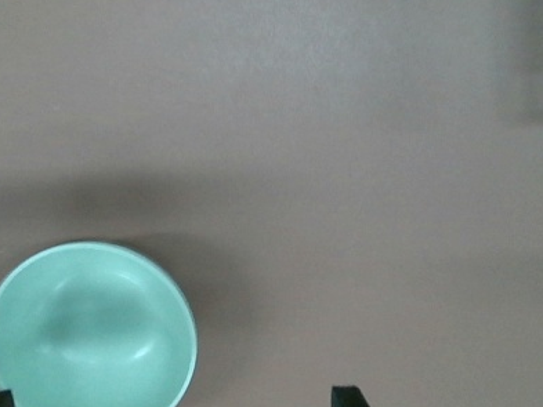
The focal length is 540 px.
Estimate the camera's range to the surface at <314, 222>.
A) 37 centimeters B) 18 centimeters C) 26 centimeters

A

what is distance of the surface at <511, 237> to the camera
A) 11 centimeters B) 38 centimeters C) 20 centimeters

B

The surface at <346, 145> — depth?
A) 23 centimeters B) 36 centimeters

B

